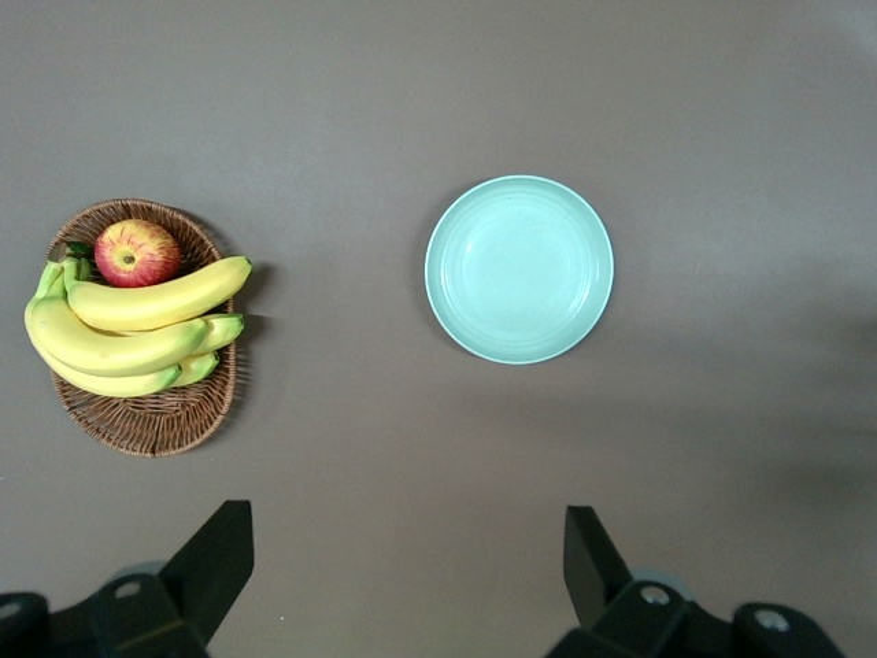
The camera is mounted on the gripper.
The range from the camera to the mint-green plate is 58 cm.
The mint-green plate is roughly 20 cm across.
